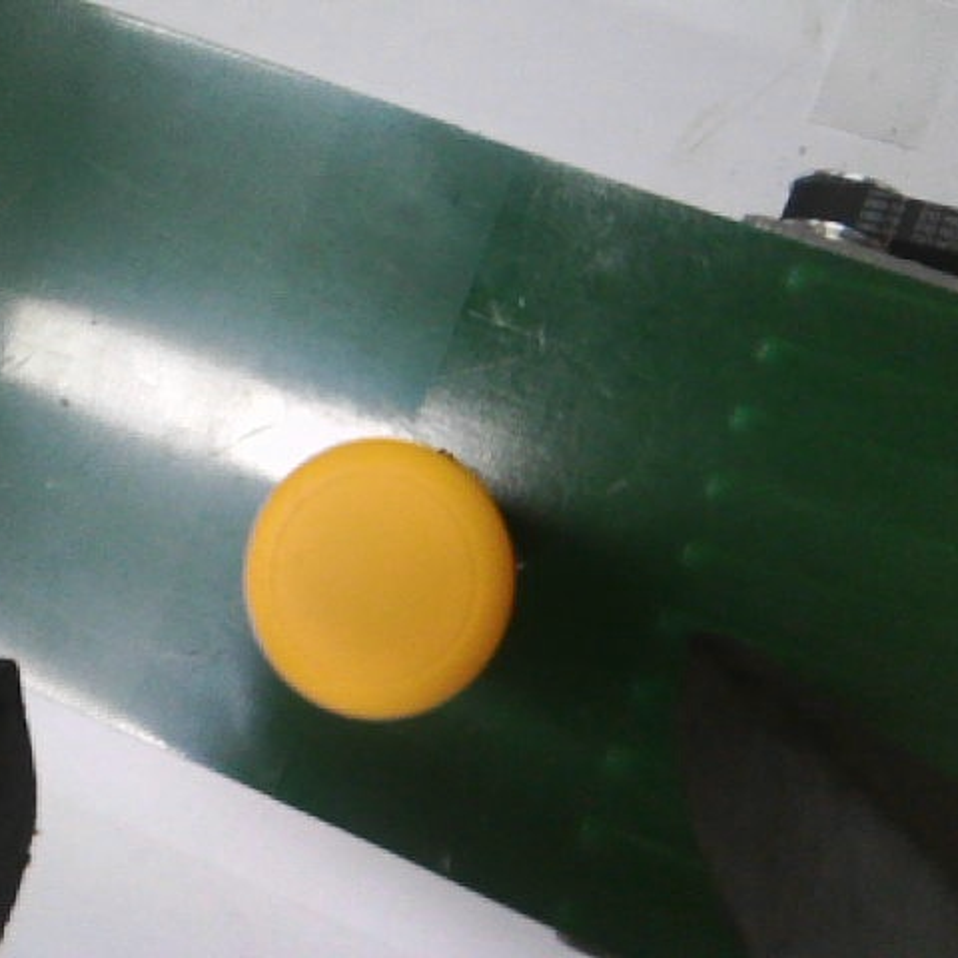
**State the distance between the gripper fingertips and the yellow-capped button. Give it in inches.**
1 inch

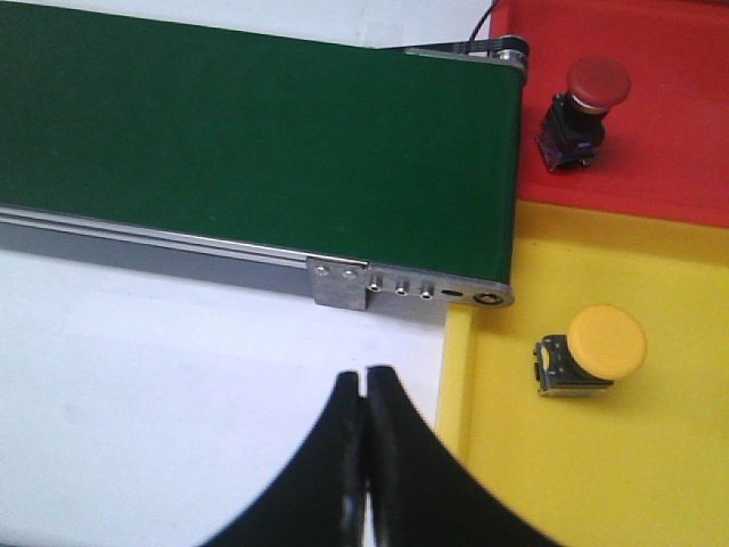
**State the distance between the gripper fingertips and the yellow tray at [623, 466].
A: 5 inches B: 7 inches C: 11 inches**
C

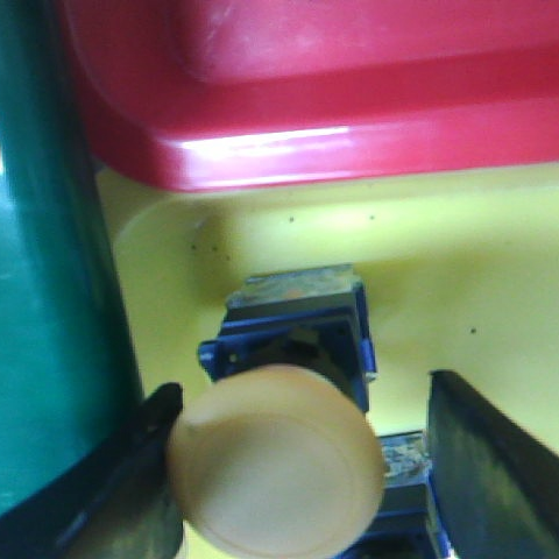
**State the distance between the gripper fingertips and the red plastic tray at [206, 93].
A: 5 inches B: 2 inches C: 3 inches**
C

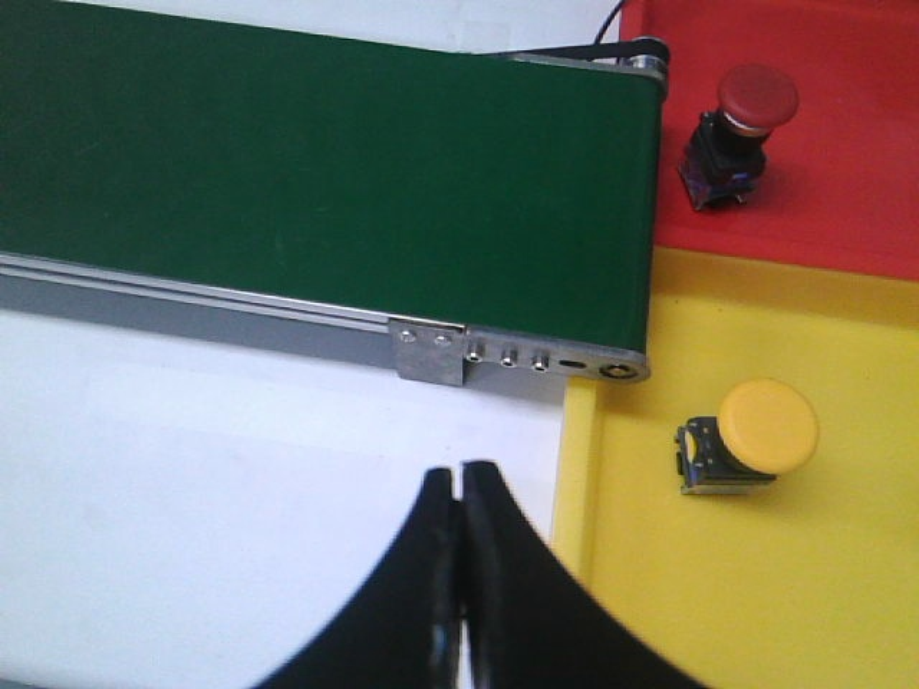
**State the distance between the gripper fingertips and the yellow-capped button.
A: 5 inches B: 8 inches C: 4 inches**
B

